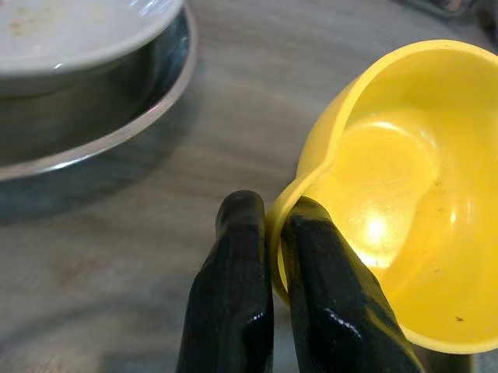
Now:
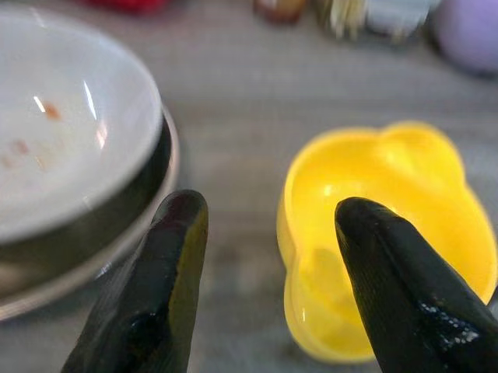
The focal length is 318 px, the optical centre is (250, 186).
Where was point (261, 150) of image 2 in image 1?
[287, 89]
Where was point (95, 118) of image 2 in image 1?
out of view
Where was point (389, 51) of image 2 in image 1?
[440, 22]
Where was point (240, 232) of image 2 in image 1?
[249, 171]
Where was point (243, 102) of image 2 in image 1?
[275, 34]
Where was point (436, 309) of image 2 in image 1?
on the gripper
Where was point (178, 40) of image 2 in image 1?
out of view
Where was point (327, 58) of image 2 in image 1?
[373, 12]
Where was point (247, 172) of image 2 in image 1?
[268, 109]
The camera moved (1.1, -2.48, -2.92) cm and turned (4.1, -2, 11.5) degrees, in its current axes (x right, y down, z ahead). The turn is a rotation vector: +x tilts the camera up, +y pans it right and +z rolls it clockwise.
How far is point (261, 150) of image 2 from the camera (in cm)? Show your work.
Match in image 1: (287, 89)
Lens distortion: small
With the camera's turn undone = (287, 89) rotated by (-4.1, 2, -11.5) degrees = (280, 107)
Disparity in y = 107 − 150 = -43 px
Pixels from centre = 107 − 186 = -79 px
Depth = (focal length × move down − pixels from centre × move ahead) / disparity = (318 × (-2.48) − (-79) × (-2.92)) / (-43) = (-788.64 − 230.68) / (-43) = -1019.32 / (-43) = 23.7 cm
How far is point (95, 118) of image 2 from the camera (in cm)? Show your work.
Match in image 1: out of view, so can't triangulate
Estimated depth ≈ 18.9 cm
